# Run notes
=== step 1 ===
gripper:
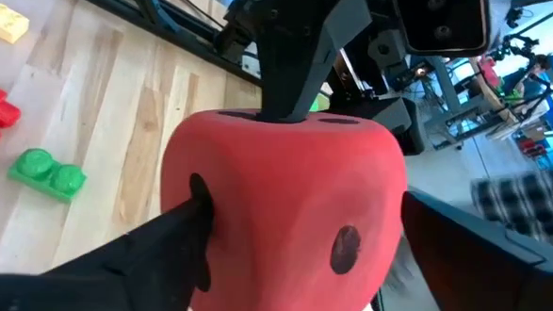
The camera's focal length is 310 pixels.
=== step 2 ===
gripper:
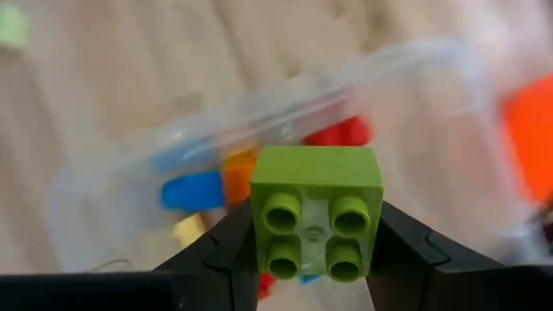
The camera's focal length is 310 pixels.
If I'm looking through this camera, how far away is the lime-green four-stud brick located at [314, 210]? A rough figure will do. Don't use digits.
eight centimetres
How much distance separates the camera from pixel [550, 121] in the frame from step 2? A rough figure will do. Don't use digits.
twenty-eight centimetres
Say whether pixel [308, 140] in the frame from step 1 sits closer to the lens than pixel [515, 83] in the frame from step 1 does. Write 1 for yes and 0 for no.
1
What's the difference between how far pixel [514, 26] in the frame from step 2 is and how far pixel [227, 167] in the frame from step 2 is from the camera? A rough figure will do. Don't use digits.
ten centimetres
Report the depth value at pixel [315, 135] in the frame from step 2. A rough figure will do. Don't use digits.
twenty-nine centimetres
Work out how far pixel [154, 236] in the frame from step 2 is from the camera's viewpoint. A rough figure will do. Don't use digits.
thirty centimetres
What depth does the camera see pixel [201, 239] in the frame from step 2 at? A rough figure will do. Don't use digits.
seven centimetres
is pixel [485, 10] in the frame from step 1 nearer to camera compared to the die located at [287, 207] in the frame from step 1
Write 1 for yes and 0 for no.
0
